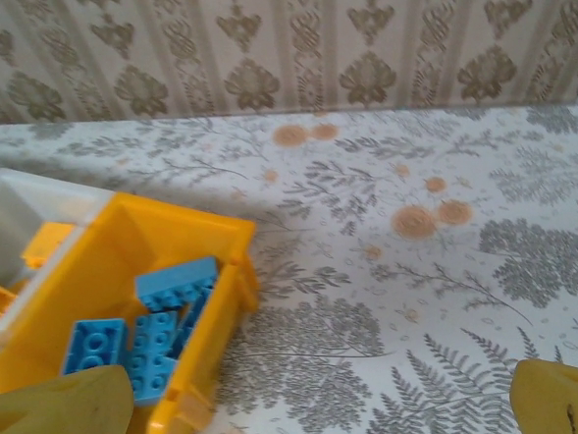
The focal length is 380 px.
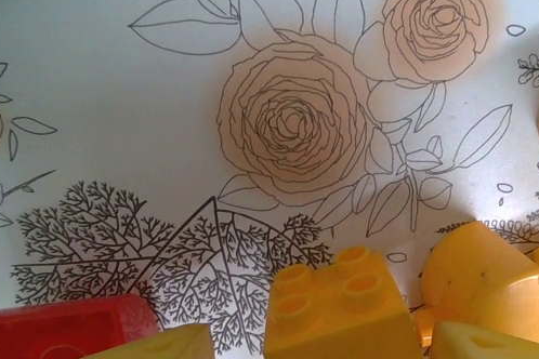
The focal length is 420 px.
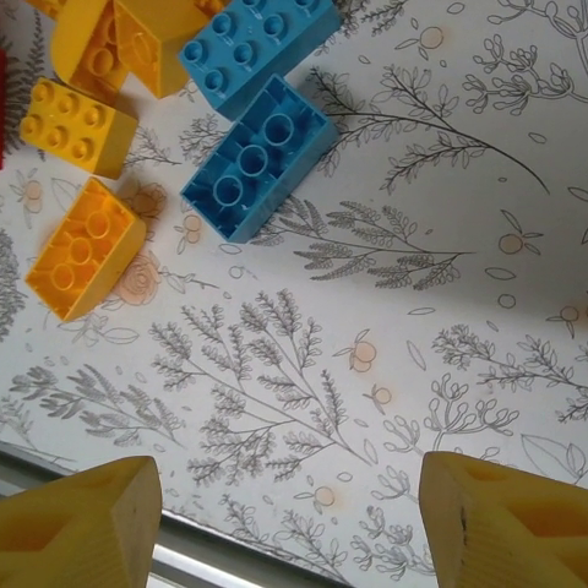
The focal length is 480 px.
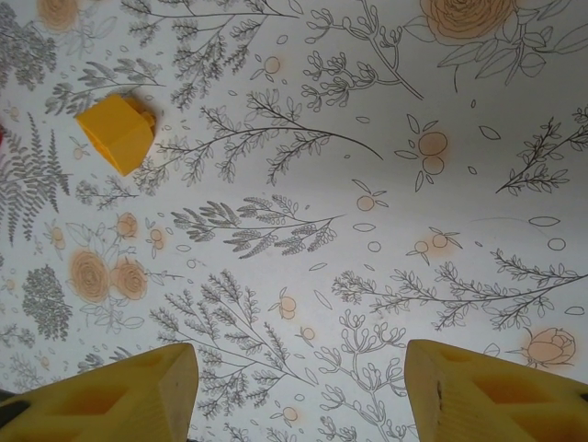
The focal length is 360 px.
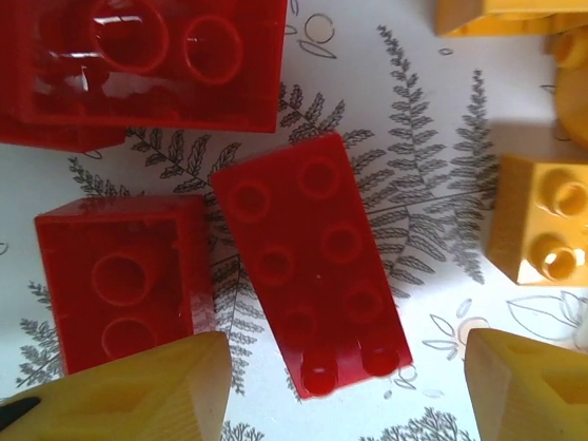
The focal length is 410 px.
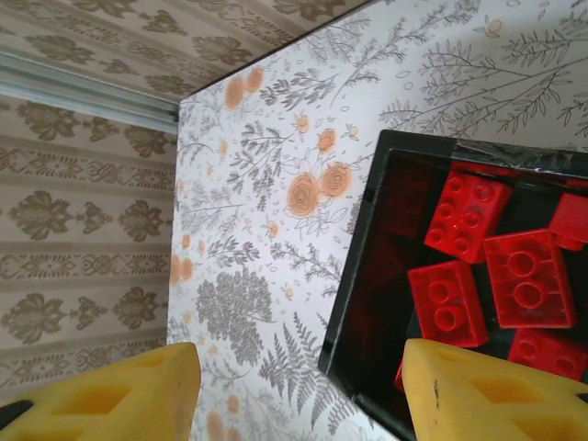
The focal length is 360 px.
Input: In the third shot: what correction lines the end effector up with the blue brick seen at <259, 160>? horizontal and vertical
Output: Left: 0.010 m, up: 0.037 m
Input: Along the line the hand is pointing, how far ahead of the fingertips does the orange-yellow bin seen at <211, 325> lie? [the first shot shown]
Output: 0.117 m
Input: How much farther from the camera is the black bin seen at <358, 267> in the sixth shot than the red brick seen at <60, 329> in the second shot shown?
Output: 0.101 m
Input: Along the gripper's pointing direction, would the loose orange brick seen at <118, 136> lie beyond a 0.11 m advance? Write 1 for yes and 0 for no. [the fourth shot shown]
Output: 1
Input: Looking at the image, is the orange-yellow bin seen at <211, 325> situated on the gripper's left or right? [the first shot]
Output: Left
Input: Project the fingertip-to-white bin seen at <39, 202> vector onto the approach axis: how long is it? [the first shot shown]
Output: 0.248 m
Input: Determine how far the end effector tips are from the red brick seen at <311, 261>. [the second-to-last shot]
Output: 0.021 m
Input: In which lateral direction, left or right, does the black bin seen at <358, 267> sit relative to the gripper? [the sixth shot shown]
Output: Right
